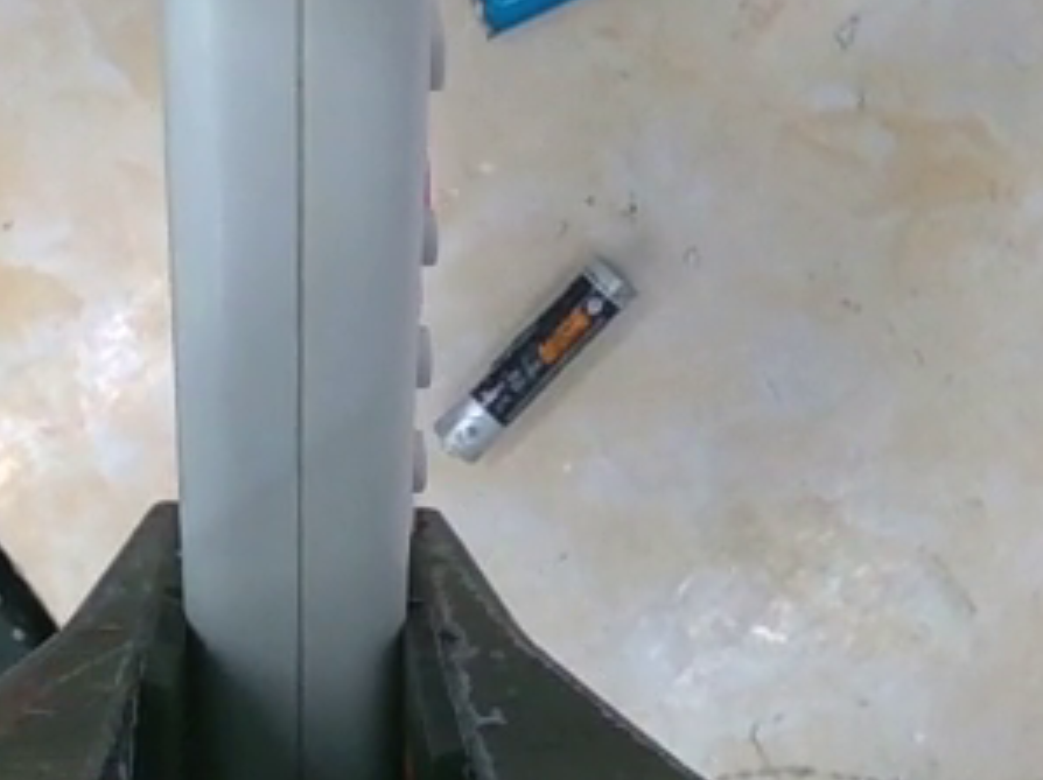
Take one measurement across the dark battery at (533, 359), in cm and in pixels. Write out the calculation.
Actual span ≈ 4.2 cm
Opposite edges: (447, 446), (621, 272)
Span in the image = sqrt((621 - 447)^2 + (446 - 272)^2) = 246 px
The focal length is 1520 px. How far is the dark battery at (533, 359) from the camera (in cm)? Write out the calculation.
Depth = focal length * actual span / span in the image = 1520 * 4.2 / 246 = 26.0 cm
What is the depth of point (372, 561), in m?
0.102
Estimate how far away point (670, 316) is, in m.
0.267
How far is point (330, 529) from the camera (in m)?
0.100
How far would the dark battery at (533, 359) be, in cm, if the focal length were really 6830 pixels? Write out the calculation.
Depth = focal length * actual span / span in the image = 6830 * 4.2 / 246 = 116.6 cm
